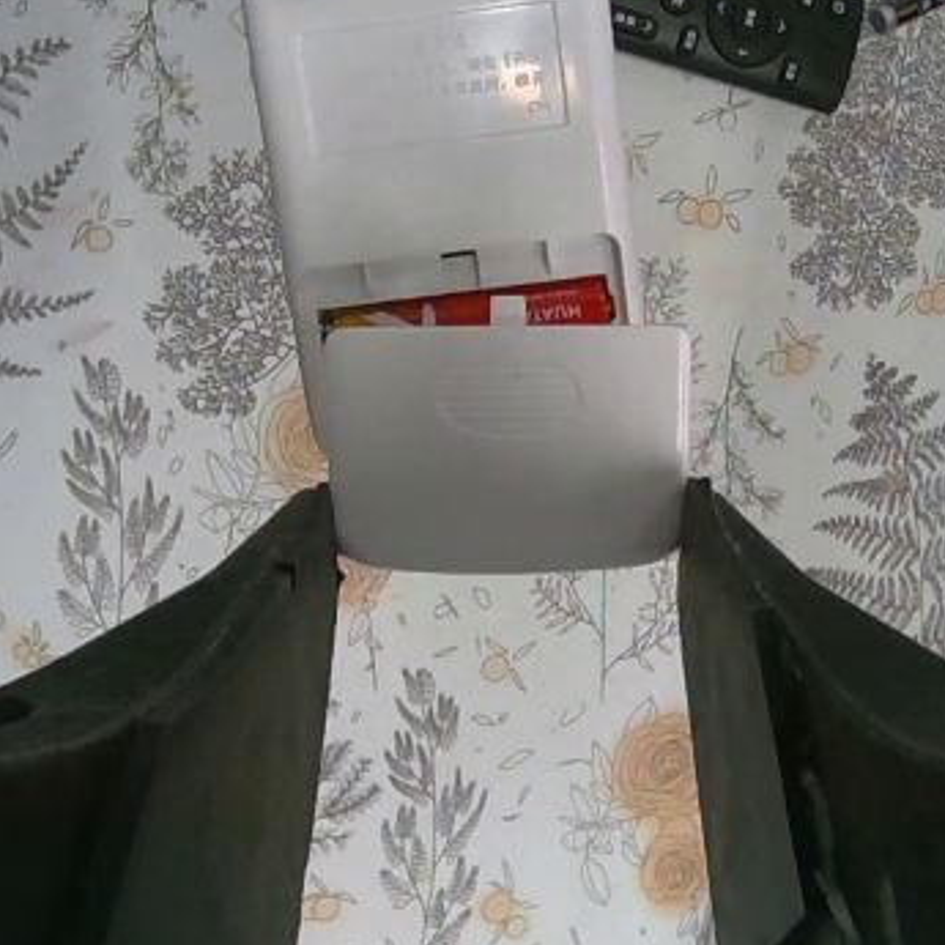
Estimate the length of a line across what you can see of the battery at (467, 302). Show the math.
True size: about 3.8 cm
Edge pixels: (362, 305), (611, 300)
Size in the image = sqrt((611 - 362)^2 + (305 - 300)^2) = 249 px
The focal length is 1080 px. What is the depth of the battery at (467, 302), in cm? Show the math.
Distance = focal length * true size / size in the image = 1080 * 3.8 / 249 = 16.5 cm
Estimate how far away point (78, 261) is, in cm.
31.6
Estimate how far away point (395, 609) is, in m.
0.354
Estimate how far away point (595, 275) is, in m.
0.162
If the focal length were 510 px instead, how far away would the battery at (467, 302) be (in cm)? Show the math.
Distance = focal length * true size / size in the image = 510 * 3.8 / 249 = 7.8 cm
